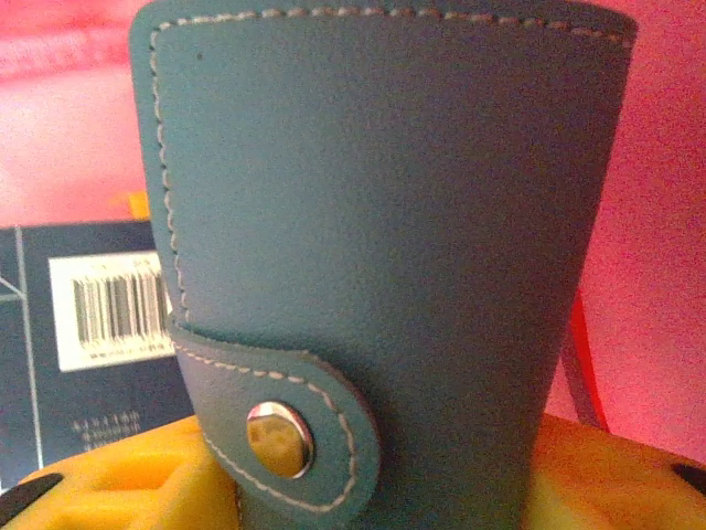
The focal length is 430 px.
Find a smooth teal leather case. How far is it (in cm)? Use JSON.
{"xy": [386, 221], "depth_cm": 5.3}
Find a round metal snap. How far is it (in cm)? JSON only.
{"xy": [280, 440], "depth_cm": 5.9}
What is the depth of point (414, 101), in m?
0.05
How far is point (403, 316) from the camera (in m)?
0.06
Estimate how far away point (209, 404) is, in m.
0.07
